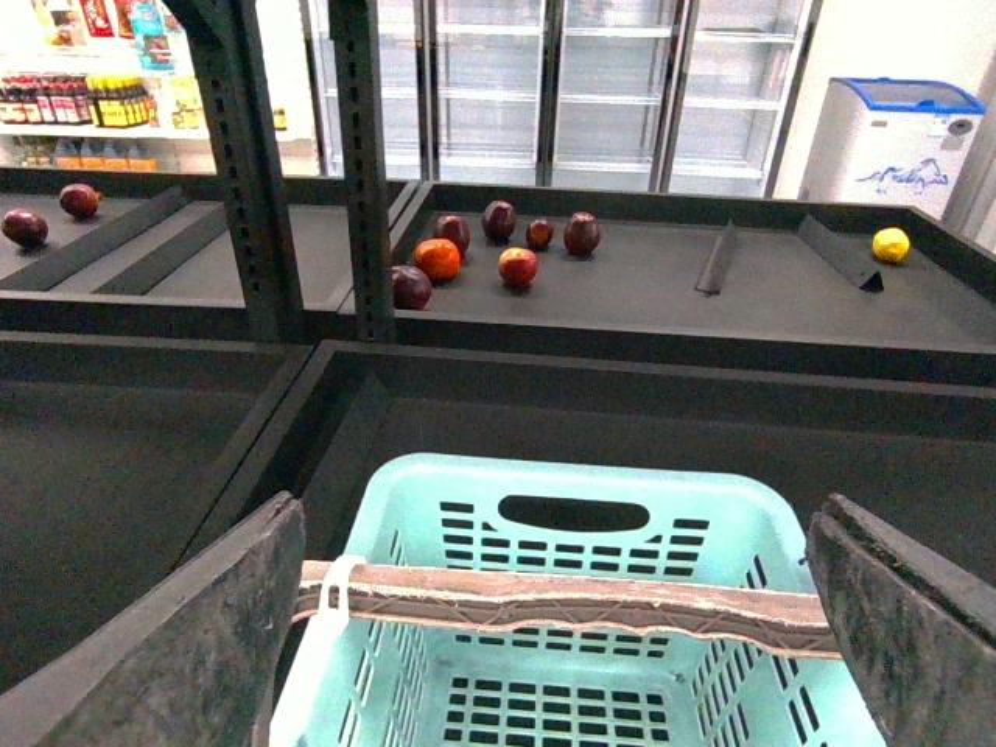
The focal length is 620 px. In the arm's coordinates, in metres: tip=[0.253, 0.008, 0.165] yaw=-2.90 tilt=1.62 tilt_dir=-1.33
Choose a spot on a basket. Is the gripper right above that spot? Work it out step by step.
Basket: pixel (469, 545)
Going straight down, the gripper lands: below the picture
Gap right in the picture ≈ -0.021 m
Gap up in the picture ≈ 0.287 m
Picture right, in the arm's axes = (cos(yaw), sin(yaw)) = (cos(-2.90), sin(-2.90)) = (-0.971, -0.239)
Picture up, in the arm's axes = (-sin(yaw), cos(yaw)) = (0.239, -0.971)
Move = gap right * picture right + gap up * picture up = -0.021 * (-0.971, -0.239) + 0.287 * (0.239, -0.971) = (0.089, -0.274) m
New position = tip + move = (0.253, 0.008) + (0.089, -0.274) = (0.342, -0.266) m
Distance to move = sqrt(0.089^2 + (-0.274)^2) = 0.288 m
Lined up (within 0.02 m)? 0.288 >= 0.02, so no
